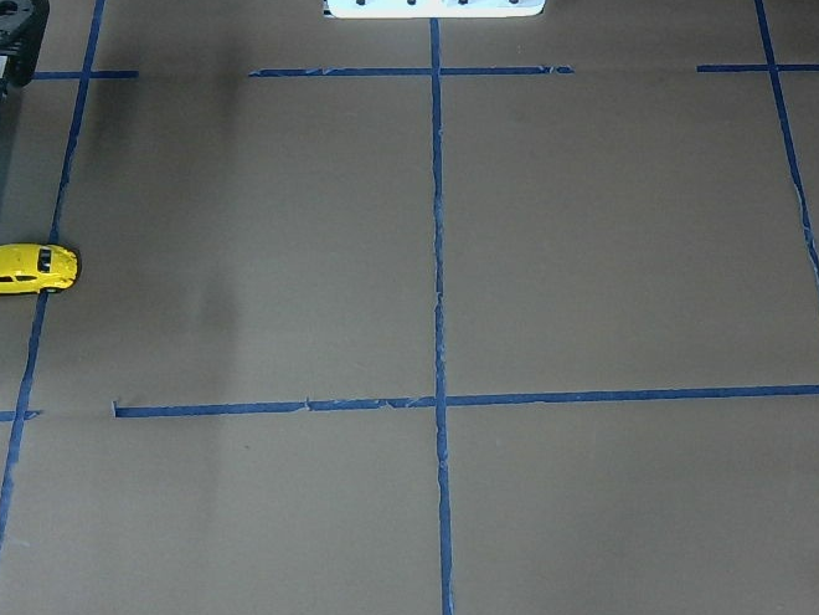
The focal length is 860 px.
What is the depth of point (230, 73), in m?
0.980
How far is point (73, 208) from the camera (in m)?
0.901
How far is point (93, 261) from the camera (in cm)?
87.9
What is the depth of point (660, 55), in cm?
101.6
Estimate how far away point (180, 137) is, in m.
0.942
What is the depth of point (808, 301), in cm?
89.2
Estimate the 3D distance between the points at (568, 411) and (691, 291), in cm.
18.6
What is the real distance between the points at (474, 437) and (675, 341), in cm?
22.9
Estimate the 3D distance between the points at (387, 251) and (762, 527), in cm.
45.8
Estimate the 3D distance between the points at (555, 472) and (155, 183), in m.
0.522
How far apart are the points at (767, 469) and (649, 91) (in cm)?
45.3
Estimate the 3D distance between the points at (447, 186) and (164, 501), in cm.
42.2
